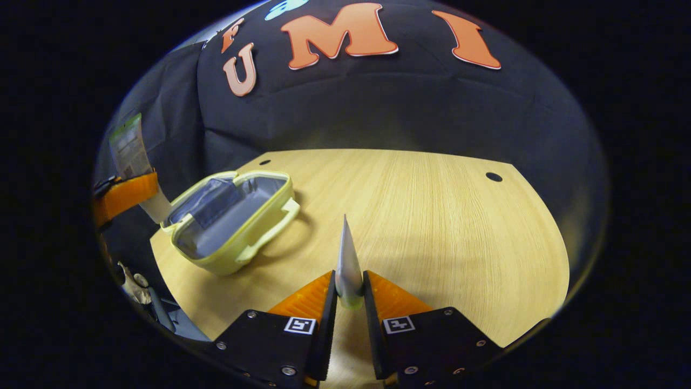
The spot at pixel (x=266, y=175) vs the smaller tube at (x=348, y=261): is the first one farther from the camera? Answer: Yes.
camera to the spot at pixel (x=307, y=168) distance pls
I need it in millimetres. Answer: 562
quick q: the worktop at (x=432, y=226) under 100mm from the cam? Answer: No.
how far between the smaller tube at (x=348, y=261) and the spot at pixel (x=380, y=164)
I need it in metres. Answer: 0.446
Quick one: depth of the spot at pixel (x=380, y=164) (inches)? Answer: 20.3
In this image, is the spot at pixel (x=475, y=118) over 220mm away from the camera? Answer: Yes.
